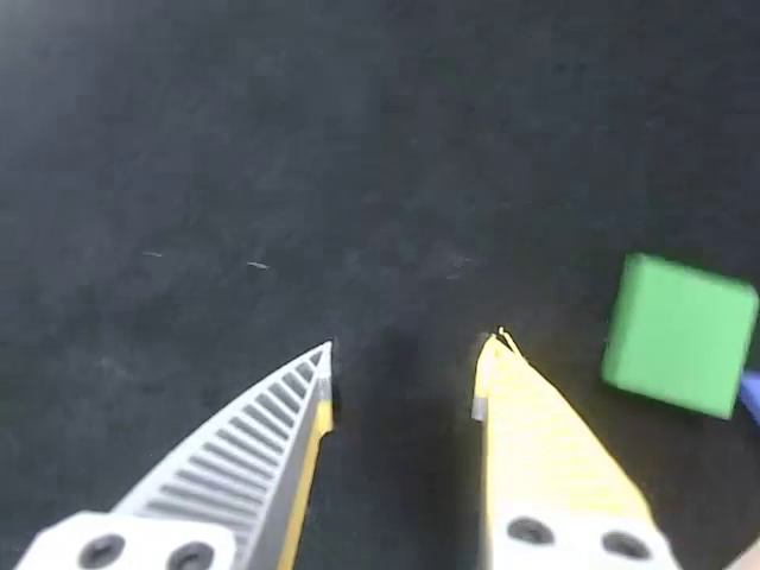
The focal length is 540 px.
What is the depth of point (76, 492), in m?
0.148
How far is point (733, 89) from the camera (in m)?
0.158
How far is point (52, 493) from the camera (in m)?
0.147
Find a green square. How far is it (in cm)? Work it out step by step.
Pixel: (679, 335)
Opposite edges: (612, 316), (747, 353)
Size in pixels = √((747 - 612)² + (353 - 316)²) = 140 px
Actual size ≈ 3.7 cm
Distance from the camera = focal length · actual size / size in pixels = 540 · 3.7 / 140 = 14.3 cm
